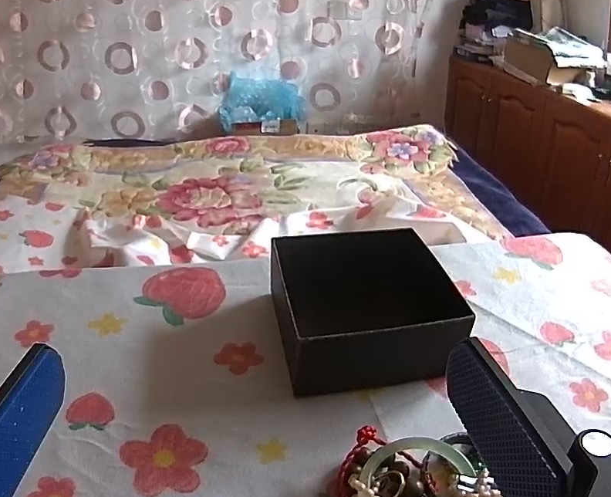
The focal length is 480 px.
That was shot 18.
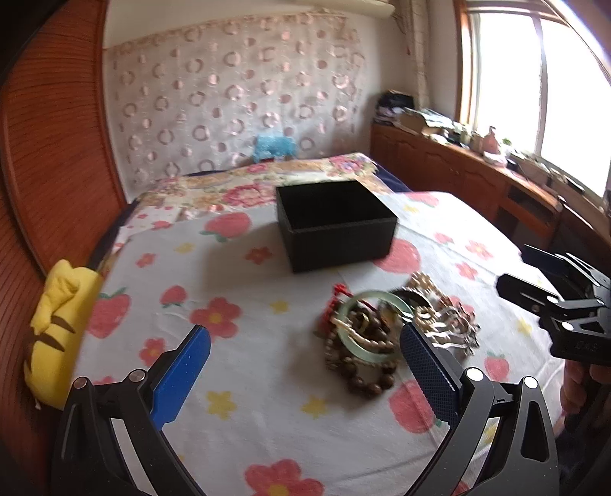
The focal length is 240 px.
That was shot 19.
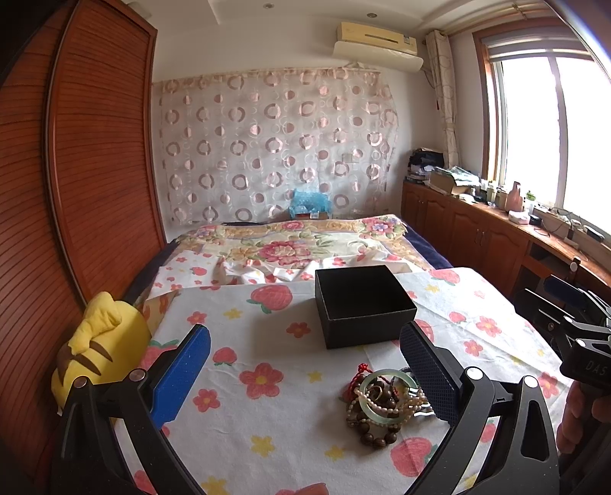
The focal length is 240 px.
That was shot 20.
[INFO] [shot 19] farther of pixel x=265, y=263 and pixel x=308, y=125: Pixel x=308, y=125
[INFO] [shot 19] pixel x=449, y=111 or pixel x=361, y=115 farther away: Pixel x=361, y=115
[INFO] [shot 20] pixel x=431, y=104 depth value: 1.8 meters
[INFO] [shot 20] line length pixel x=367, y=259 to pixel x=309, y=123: 1.5 meters
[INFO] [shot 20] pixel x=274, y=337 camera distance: 0.3 meters
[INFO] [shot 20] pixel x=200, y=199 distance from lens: 2.0 meters
